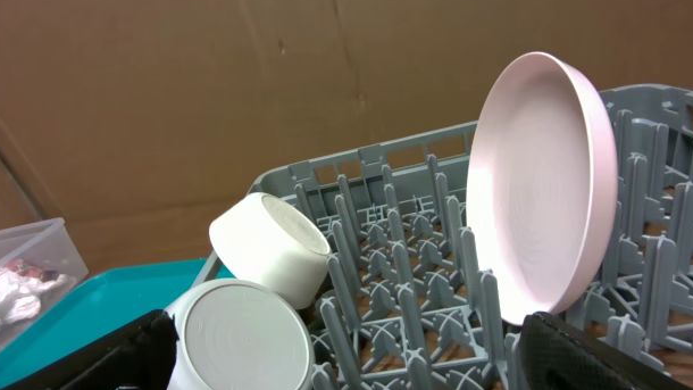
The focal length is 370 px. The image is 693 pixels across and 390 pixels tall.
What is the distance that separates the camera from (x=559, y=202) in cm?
23.5

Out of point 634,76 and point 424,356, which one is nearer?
point 424,356

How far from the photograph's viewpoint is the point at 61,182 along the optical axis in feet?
2.73

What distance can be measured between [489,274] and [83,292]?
1.828 feet

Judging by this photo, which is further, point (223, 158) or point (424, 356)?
point (223, 158)

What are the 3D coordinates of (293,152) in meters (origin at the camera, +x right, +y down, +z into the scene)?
(-0.094, -0.075, 0.659)

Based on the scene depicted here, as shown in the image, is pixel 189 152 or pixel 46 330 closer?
pixel 46 330

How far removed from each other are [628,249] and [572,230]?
13.4 cm

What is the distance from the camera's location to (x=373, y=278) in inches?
15.22

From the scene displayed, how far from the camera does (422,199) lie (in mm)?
486

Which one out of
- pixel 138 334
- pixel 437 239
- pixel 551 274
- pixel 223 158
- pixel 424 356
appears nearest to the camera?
pixel 138 334

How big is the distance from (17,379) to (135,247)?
0.27 meters

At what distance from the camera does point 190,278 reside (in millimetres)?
495

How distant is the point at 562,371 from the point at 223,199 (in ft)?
2.39

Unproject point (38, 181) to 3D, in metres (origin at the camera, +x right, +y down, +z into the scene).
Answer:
(-0.717, -0.032, 0.851)

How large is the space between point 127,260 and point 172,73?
327 millimetres

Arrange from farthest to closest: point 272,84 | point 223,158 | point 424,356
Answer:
1. point 223,158
2. point 272,84
3. point 424,356

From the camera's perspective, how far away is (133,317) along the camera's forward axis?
0.45 meters

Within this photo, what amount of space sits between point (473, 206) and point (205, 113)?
1.689 feet

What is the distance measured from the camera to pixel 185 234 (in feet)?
2.09

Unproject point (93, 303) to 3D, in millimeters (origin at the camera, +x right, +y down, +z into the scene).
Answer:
(-348, 149, 504)

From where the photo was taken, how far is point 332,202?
50.8 cm

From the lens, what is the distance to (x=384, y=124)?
599 millimetres
